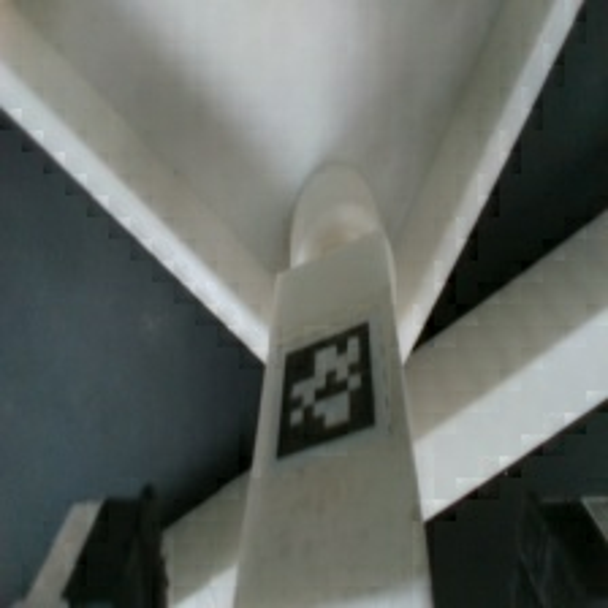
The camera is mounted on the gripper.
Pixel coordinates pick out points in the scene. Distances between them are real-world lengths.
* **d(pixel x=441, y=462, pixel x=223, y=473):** 8.9 centimetres
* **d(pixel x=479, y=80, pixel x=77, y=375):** 15.9 centimetres
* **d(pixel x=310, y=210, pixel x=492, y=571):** 14.2 centimetres
